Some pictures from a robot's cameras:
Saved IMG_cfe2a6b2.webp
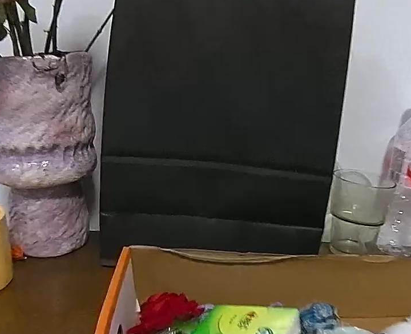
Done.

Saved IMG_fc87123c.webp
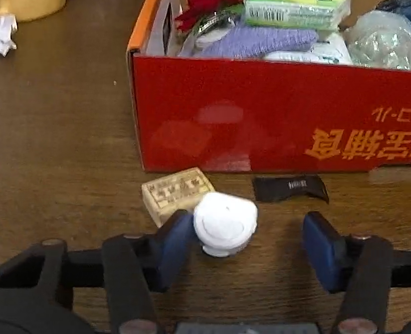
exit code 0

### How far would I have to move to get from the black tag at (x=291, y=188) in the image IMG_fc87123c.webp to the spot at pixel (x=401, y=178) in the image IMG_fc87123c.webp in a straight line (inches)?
Approximately 2.9 inches.

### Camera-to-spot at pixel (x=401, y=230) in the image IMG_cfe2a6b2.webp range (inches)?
Its depth is about 21.6 inches.

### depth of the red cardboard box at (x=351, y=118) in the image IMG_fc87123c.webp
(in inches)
The depth is 6.9 inches.

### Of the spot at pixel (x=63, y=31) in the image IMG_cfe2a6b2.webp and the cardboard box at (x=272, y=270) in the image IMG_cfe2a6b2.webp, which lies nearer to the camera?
The closer one is the cardboard box at (x=272, y=270) in the image IMG_cfe2a6b2.webp.

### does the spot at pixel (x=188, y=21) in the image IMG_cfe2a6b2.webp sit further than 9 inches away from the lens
Yes

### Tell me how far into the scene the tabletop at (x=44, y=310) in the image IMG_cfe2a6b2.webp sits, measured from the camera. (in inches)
Maybe 15.2 inches.

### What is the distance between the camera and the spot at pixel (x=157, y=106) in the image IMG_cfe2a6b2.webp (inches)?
The camera is 17.7 inches from the spot at pixel (x=157, y=106) in the image IMG_cfe2a6b2.webp.

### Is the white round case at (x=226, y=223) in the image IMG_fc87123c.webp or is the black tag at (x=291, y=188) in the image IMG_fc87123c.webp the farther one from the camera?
Farther: the black tag

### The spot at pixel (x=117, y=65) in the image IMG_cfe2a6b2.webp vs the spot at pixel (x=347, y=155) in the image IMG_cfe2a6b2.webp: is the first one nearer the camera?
Yes

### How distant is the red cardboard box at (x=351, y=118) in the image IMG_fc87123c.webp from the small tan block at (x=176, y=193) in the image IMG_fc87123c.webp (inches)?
That's roughly 3.7 inches.

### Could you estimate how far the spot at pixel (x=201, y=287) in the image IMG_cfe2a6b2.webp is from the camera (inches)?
Somewhere near 14.9 inches.

